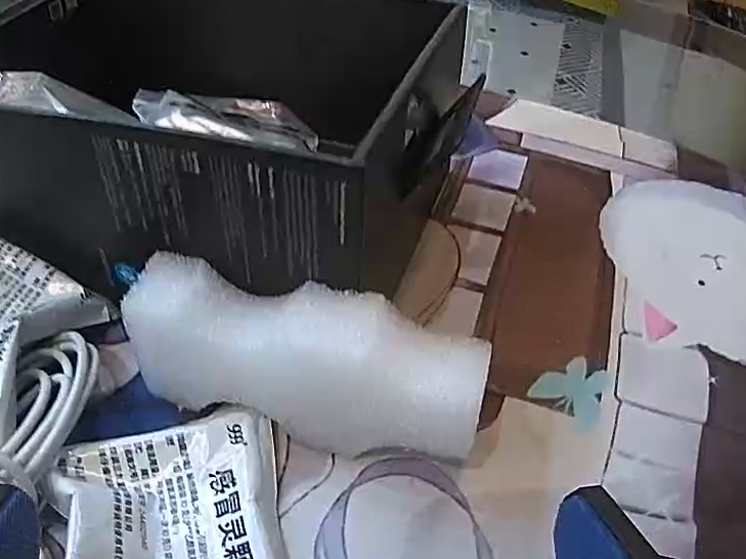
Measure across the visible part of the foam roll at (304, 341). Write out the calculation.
Physical size ≈ 3.8 cm
Opposite edges: (287, 429), (316, 284)
Size in pixels = √((316 - 287)² + (429 - 284)²) = 148 px
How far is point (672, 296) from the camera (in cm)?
19.9
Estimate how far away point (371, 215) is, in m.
0.143
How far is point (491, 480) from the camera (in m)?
0.157
